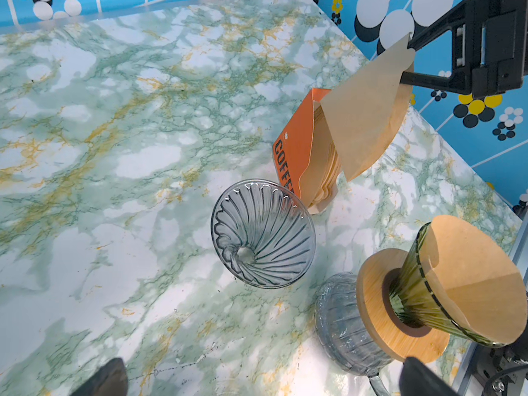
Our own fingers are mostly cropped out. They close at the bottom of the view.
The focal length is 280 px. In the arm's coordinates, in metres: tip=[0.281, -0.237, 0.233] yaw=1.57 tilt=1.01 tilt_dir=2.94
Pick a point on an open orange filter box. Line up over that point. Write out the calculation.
Open orange filter box: at (296, 153)
Where the gripper would land: (190, 377)
Gap right in the image ≈ 0.102 m
Gap up in the image ≈ 0.239 m
Image right, in the arm's axes = (cos(yaw), sin(yaw)) = (cos(1.57), sin(1.57)) = (0.001, 1.000)
Image up, in the arm's axes = (-sin(yaw), cos(yaw)) = (-1.000, 0.001)
Move = gap right · image right + gap up · image up = 0.102 · (0.001, 1.000) + 0.239 · (-1.000, 0.001) = (-0.239, 0.102) m
New position = tip + move = (0.281, -0.237) + (-0.239, 0.102) = (0.042, -0.135) m
Distance to move = √((-0.239)² + 0.102²) = 0.260 m
Lined up before the move (within 0.02 m)? 0.260 ≥ 0.02, so no
